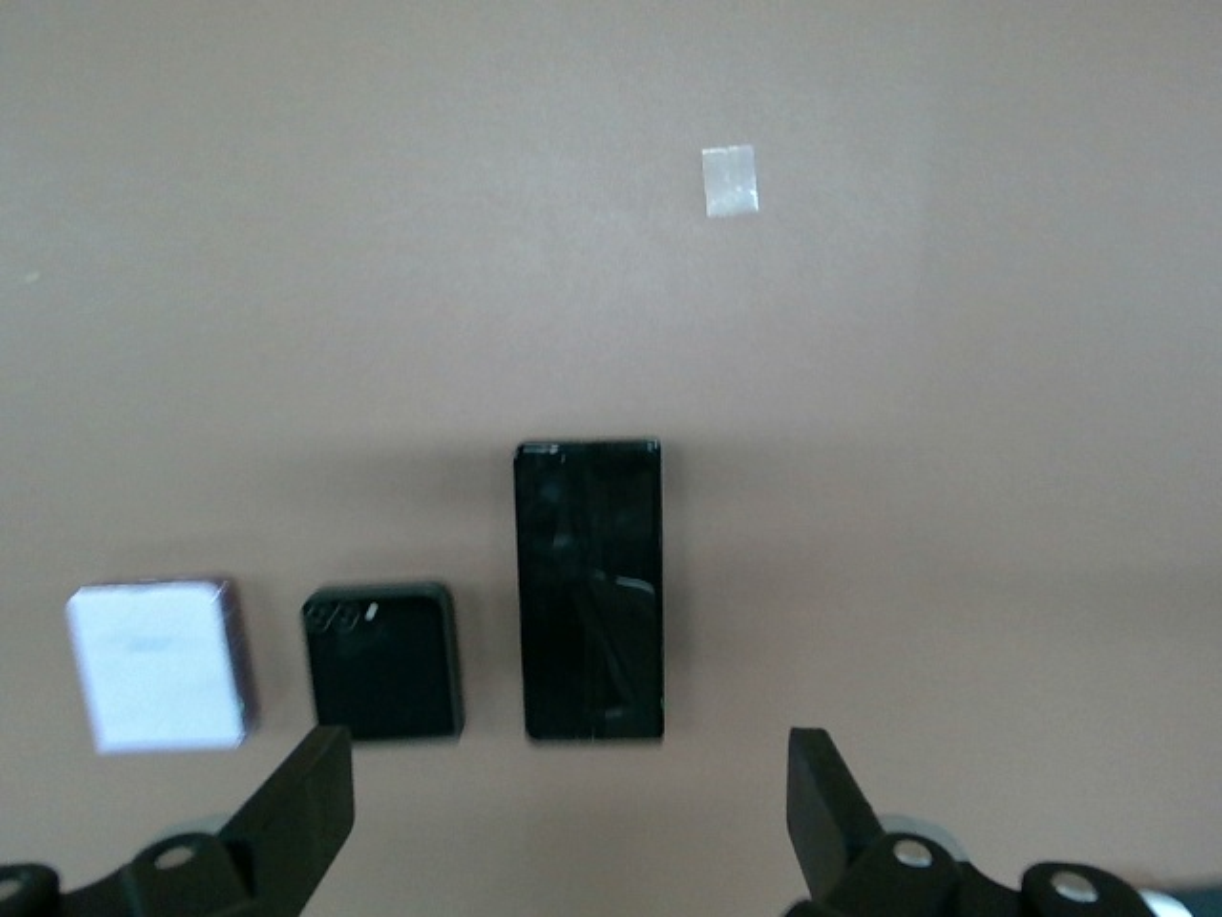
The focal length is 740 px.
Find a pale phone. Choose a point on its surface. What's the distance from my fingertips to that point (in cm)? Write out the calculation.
Where the fingertips would meet: at (570, 746), depth ≈ 16.4 cm
Pale phone: at (161, 661), depth ≈ 37.1 cm
Ahead = object depth − fingertip depth = 37.1 − 16.4 = 20.7 cm
Right of the fingertips ≈ -22.0 cm
Down from the fingertips ≈ 3.6 cm
Straight-line distance = √(ahead² + right² + down²) = √(20.7² + (-22.0)² + 3.6²) = 30.4 cm
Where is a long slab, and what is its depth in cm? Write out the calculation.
Pixel: (590, 589)
Edges: (587, 442), (592, 740)
Apparent size = √((592 − 587)² + (740 − 442)²) = 298 px
True size ≈ 15.5 cm
Distance = focal length × true size / apparent size = 740 × 15.5 / 298 = 38.5 cm
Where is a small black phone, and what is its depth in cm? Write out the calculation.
Pixel: (386, 661)
Edges: (309, 668), (458, 658)
Apparent size = √((458 − 309)² + (668 − 658)²) = 149 px
True size ≈ 7.5 cm
Distance = focal length × true size / apparent size = 740 × 7.5 / 149 = 37.2 cm
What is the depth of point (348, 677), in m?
0.375
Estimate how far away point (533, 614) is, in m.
0.361
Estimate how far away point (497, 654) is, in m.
0.390
